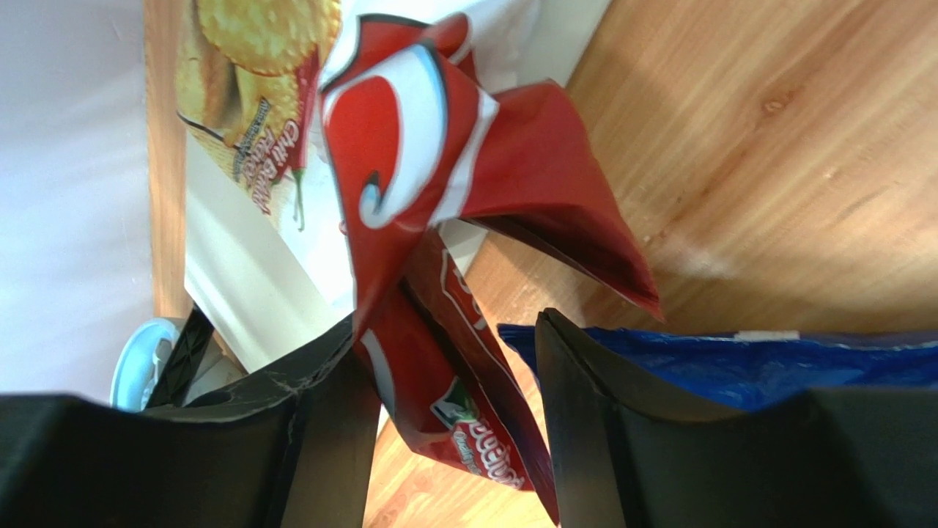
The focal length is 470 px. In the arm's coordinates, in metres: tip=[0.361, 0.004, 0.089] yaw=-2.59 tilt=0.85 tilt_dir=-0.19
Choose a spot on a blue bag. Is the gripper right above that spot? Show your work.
Blue bag: at (744, 369)
Going straight down, the gripper lands at: (575, 256)
Offset right in the picture ≈ 0.073 m
Offset up in the picture ≈ -0.011 m
Picture right, in the arm's axes = (cos(yaw), sin(yaw)) = (cos(-2.59), sin(-2.59)) = (-0.852, -0.524)
Picture up, in the arm's axes = (-sin(yaw), cos(yaw)) = (0.524, -0.852)
Move = offset right * picture right + offset up * picture up = 0.073 * (-0.852, -0.524) + (-0.011) * (0.524, -0.852) = (-0.068, -0.029) m
Goal = tip + move = (0.361, 0.004) + (-0.068, -0.029) = (0.293, -0.025) m
Distance to move = sqrt((-0.068)^2 + (-0.029)^2) = 0.074 m
Lined up (within 0.02 m)? 0.074 >= 0.02, so no
